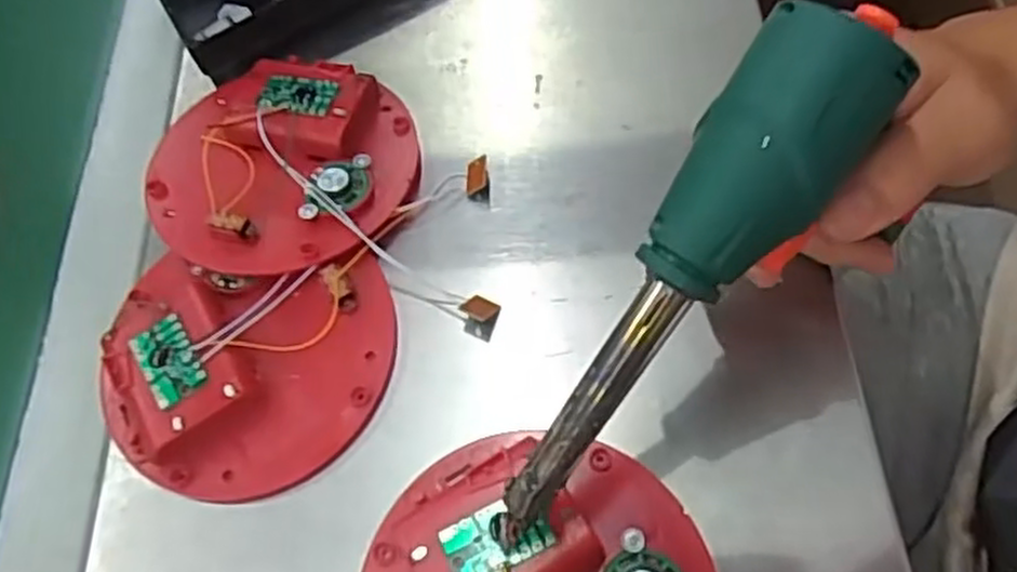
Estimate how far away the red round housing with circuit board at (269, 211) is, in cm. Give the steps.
Edge pixels: (145, 173), (420, 171)
Real size ≈ 12.4 cm
Size in the image = √((420 − 145)² + (173 − 171)²) = 275 px
Focal length ≈ 830 px
Distance from the camera = focal length × real size / size in the image = 830 × 12.4 / 275 = 37.4 cm
